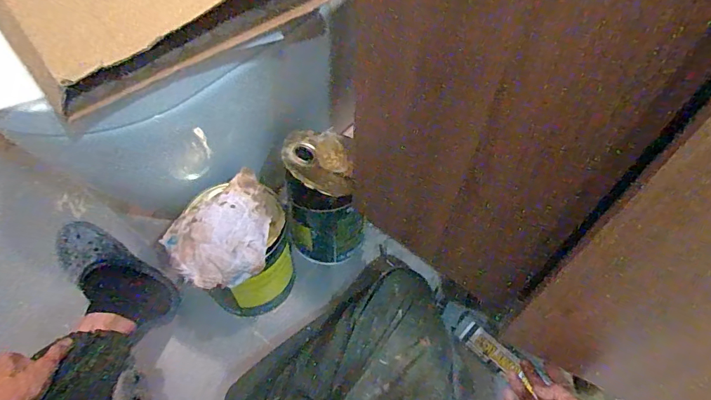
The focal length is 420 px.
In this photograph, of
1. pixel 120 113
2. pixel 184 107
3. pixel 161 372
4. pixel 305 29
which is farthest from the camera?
pixel 161 372

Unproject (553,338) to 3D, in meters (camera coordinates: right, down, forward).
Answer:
(0.326, 0.229, 0.676)

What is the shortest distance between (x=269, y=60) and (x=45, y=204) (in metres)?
0.63

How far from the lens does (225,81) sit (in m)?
0.57

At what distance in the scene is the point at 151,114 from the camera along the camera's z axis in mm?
522

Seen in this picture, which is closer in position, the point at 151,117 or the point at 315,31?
the point at 151,117

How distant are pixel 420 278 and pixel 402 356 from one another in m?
0.13

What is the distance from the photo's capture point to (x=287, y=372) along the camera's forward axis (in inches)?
26.12

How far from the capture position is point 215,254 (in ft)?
1.94

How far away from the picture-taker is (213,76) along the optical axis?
537mm

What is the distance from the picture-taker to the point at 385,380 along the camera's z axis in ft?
1.95

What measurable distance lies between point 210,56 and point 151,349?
1.665 ft

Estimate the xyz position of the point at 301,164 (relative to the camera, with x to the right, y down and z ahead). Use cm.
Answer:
(-8.7, -5.6, 68.7)

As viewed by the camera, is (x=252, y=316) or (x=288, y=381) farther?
(x=252, y=316)

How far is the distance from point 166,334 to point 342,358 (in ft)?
1.05

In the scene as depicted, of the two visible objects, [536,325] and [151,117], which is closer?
[151,117]

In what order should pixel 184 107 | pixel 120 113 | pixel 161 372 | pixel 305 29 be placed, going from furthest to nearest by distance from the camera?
1. pixel 161 372
2. pixel 305 29
3. pixel 184 107
4. pixel 120 113

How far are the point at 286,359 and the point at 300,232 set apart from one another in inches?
8.94

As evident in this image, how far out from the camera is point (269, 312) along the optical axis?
0.78 metres

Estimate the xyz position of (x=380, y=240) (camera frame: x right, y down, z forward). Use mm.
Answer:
(51, 82, 834)

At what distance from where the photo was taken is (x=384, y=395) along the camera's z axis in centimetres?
57.7

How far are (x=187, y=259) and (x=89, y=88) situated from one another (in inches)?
10.24

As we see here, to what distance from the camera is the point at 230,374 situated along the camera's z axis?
0.73 metres
